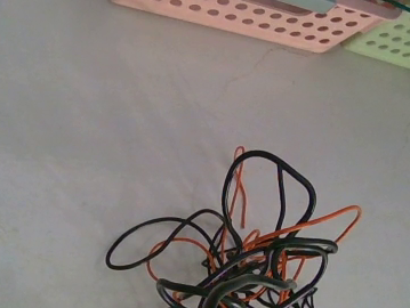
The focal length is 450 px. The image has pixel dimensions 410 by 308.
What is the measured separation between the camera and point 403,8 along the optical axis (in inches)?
13.29

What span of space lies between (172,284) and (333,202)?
157mm

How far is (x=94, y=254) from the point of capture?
0.27m

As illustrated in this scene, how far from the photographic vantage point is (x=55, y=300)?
25.5 cm

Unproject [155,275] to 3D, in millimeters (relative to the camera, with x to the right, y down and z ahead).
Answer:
(-31, 78, 284)

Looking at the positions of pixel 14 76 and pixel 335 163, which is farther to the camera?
pixel 335 163

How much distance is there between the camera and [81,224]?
273 millimetres

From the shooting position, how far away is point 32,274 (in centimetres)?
25.4

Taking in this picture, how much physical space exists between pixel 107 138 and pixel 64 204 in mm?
52

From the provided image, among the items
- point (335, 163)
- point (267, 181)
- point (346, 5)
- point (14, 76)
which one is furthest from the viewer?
point (335, 163)

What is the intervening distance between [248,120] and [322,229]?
103 millimetres

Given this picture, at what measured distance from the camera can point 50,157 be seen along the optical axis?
0.28 m

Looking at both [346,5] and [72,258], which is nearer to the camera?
[72,258]

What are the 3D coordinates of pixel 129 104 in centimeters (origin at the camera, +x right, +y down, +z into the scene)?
(-5.2, -3.4, 30.8)

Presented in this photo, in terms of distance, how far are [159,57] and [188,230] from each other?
127mm

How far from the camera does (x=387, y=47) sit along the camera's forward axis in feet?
1.32

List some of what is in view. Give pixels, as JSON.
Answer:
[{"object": "tangled cables", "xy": [234, 255]}]

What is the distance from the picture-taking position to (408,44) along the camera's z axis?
0.39 metres
